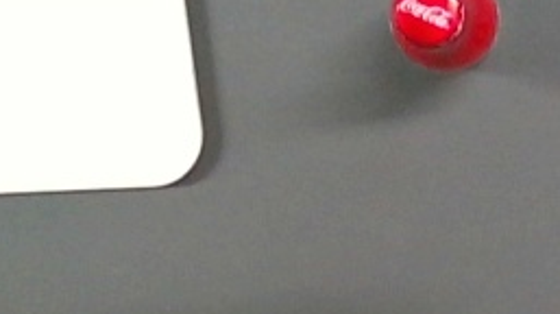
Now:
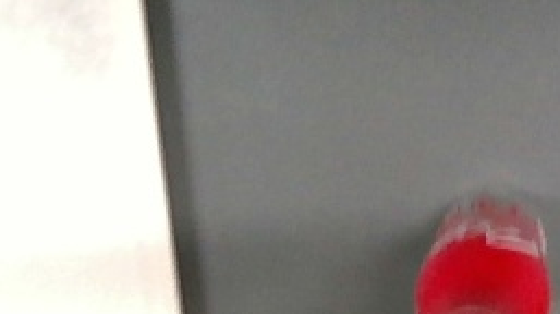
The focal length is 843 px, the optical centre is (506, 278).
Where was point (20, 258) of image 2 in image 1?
[61, 54]
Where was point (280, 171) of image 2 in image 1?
out of view
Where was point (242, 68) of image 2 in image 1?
out of view
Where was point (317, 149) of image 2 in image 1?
out of view
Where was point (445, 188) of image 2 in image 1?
out of view
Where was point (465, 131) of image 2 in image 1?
out of view
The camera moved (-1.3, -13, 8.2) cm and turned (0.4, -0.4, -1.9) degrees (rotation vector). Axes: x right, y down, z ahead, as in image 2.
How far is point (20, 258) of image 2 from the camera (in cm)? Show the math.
Same point in image 1: (61, 54)
Lens distortion: small
With the camera's turn undone = (61, 54) rotated by (-0.4, 0.4, 1.9) degrees = (77, 47)
Parallax in y = 47 − 258 = -211 px
Pixels from centre = 47 − 278 = -231 px
Depth = (focal length × move down − pixels from centre × move ahead) / parallax = (843 × (-13) − (-231) × 8.2) / (-211) = (-10959 − (-1894.2)) / (-211) = -9064.8 / (-211) = 43.0 cm
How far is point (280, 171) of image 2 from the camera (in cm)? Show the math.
Same point in image 1: out of view, so can't triangulate
Estimated depth ≈ 41.1 cm
